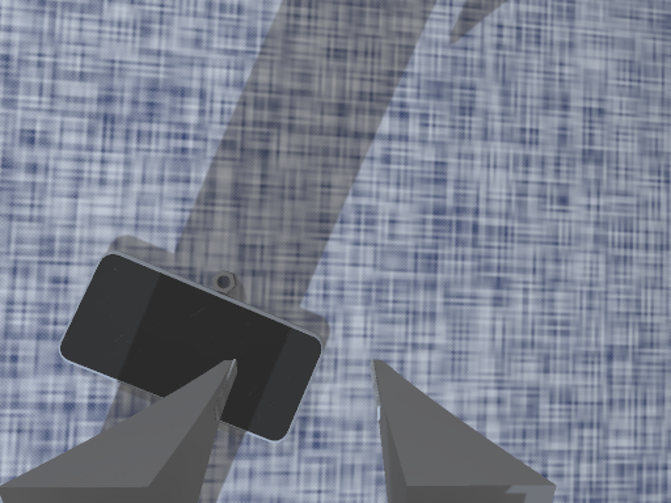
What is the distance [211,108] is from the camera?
9.40 inches

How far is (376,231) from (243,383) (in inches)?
5.07

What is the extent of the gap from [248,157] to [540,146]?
0.665 feet

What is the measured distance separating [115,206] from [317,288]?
0.14 metres

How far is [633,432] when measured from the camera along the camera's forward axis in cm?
25.5

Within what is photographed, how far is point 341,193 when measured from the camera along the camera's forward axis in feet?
0.80

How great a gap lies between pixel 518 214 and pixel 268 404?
209mm

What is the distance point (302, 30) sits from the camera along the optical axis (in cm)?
24.6

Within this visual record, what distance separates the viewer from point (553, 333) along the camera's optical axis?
0.25 metres

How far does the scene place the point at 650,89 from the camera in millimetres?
266

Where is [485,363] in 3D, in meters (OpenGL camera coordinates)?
(0.102, -0.076, -0.248)

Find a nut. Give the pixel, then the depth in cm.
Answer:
(218, 282), 23.1 cm

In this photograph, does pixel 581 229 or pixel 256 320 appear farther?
pixel 581 229

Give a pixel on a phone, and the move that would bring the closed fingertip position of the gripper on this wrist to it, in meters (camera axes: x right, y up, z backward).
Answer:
[188, 335], offset (-0.080, -0.014, -0.103)

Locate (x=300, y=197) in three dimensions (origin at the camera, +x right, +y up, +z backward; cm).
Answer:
(-2.3, 3.6, -24.1)

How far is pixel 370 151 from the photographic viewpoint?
247 millimetres

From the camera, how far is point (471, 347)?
24.8 centimetres
